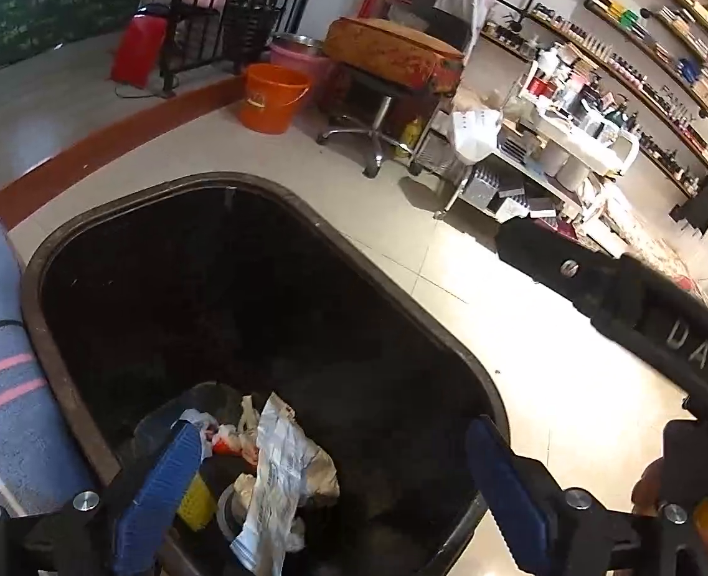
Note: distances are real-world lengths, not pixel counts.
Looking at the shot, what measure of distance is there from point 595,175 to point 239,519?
174.0 cm

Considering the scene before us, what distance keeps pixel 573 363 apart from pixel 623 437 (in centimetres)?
37.0

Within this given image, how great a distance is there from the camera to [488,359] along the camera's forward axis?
1099 mm

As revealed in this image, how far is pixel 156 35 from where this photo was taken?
1.12 m

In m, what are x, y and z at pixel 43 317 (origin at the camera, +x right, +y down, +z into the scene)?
(-0.159, 0.012, 0.149)

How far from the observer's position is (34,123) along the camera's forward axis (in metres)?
0.92

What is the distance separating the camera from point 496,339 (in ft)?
3.85

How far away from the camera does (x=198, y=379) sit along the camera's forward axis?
0.43 m

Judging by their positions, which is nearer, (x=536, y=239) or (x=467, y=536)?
(x=536, y=239)

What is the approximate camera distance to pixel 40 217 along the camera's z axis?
2.790 feet

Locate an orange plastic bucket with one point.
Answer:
(273, 98)

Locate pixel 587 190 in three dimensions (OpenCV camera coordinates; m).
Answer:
(1.006, -0.437, 1.392)

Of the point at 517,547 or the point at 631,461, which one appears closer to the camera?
the point at 517,547

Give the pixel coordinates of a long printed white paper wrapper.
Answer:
(278,490)

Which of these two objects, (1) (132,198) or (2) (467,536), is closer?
(2) (467,536)

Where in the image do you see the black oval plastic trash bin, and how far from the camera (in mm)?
(94, 429), 127 mm

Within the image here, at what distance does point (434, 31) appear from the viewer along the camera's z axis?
4.621 feet

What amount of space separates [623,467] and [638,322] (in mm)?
1455

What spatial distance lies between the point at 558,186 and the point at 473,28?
783 mm

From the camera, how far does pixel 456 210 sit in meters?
1.64
